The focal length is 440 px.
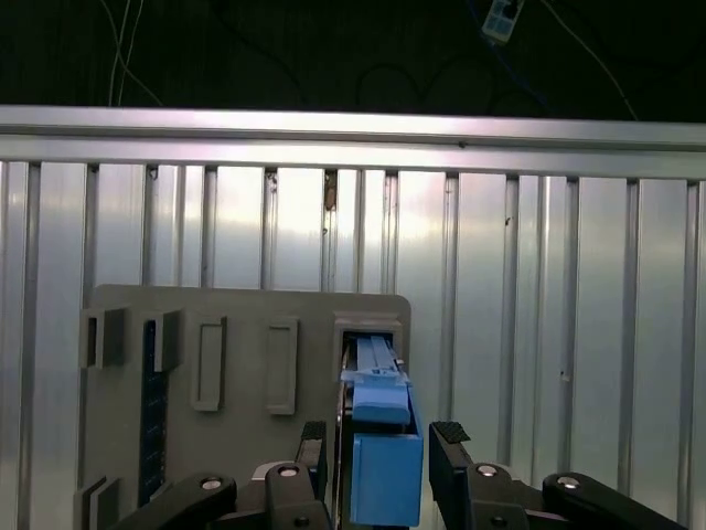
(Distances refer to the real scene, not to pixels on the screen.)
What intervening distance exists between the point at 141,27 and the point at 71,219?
1101 mm

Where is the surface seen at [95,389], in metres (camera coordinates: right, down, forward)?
(-0.166, 0.076, 0.282)

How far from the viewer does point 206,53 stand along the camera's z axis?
1126 millimetres

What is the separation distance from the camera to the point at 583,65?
3.642ft

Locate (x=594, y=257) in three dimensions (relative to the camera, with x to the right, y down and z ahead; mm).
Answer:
(161, -9, 287)

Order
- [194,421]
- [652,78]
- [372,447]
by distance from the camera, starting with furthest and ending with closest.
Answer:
[652,78] > [194,421] > [372,447]

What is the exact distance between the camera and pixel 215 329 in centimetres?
27.2

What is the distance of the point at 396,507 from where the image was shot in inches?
5.02

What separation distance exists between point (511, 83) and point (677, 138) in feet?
3.072

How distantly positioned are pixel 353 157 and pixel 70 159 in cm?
19.1

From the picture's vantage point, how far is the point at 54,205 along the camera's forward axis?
29.0 centimetres

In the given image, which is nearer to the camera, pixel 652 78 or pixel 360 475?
pixel 360 475

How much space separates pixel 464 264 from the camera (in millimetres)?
288

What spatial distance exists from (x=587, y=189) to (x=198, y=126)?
26.1 cm

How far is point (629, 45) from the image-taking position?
1.112 meters

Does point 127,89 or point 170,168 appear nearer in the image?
point 170,168

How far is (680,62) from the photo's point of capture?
111.3 cm

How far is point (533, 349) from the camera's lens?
0.945ft

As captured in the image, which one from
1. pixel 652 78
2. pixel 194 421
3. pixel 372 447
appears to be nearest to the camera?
pixel 372 447

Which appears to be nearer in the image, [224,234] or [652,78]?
[224,234]

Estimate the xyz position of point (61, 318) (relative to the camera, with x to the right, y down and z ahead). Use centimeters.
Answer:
(-19.4, 3.1, 28.9)

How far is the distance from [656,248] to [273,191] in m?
0.258

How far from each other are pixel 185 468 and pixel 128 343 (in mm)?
88
